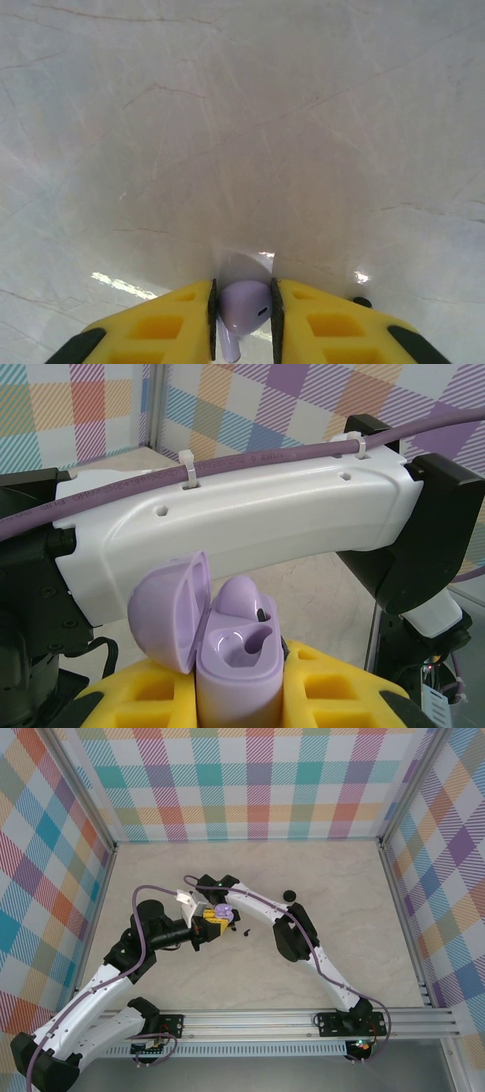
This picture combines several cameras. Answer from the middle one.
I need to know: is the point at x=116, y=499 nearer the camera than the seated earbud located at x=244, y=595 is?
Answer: no
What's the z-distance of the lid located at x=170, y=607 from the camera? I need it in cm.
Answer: 6.2 centimeters
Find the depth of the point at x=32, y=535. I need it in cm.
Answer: 10.9 centimeters
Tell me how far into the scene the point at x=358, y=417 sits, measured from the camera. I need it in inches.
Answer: 7.7 inches
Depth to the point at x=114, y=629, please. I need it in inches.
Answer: 15.7 inches
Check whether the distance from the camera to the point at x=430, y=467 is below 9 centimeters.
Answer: no
